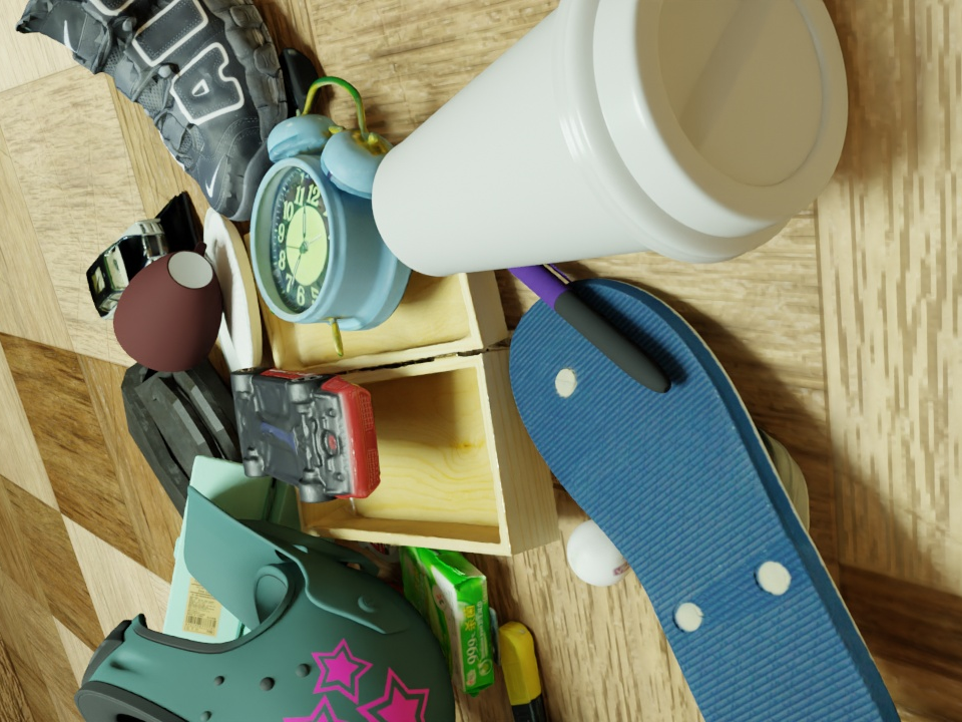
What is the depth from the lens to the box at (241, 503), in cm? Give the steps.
Edges: (240, 463), (200, 641)
Physical size across the view ≈ 15.7 cm
Apparent size = √((240 − 200)² + (641 − 463)²) = 182 px
Focal length ≈ 920 px
Distance = focal length × physical size / apparent size = 920 × 15.7 / 182 = 79.4 cm
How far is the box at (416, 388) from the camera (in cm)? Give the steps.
Edges: (411, 275), (470, 553)
Physical size across the view ≈ 19.9 cm
Apparent size = √((470 − 411)² + (553 − 275)²) = 284 px
Distance = focal length × physical size / apparent size = 920 × 19.9 / 284 = 64.5 cm
